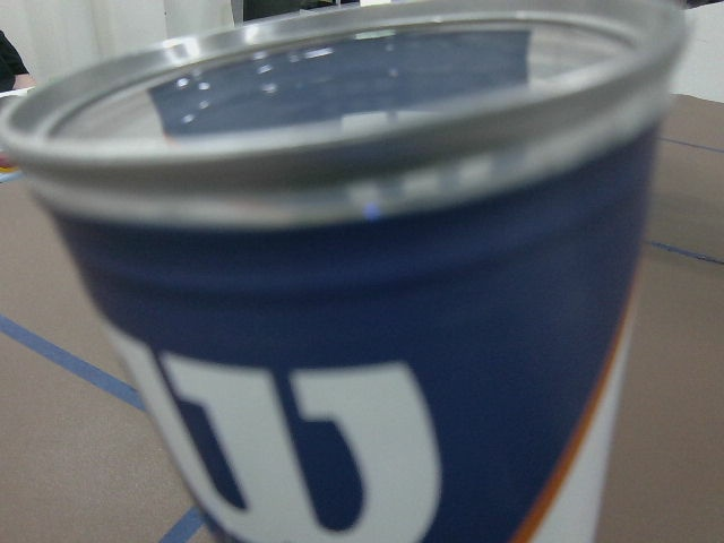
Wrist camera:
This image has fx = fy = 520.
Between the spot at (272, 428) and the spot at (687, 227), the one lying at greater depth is the spot at (687, 227).
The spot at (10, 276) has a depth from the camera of 38.0 cm.
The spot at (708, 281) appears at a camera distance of 45.1 cm.
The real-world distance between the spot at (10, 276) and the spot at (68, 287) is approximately 4.6 cm.
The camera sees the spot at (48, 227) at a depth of 44.3 cm.
